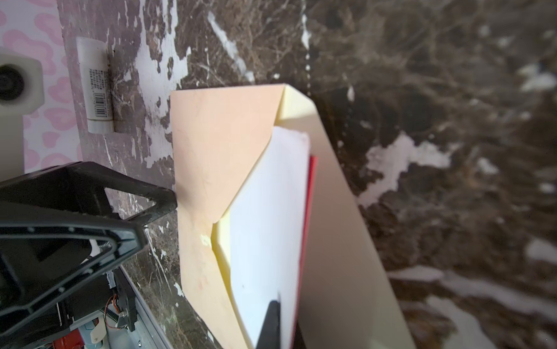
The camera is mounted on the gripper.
The surface at (252, 312) is at a depth of 11.9 centimetres.
The range from the camera to the white glue stick located at (96, 84) is 24.1 centimetres.
The camera's distance to the surface at (119, 130) is greater than its distance to the surface at (125, 181) by 9.6 centimetres.
From the viewpoint of this photo, the surface at (76, 218) is 11.2 centimetres away.
Measured from the camera, the surface at (126, 306) is 33.8 centimetres away.
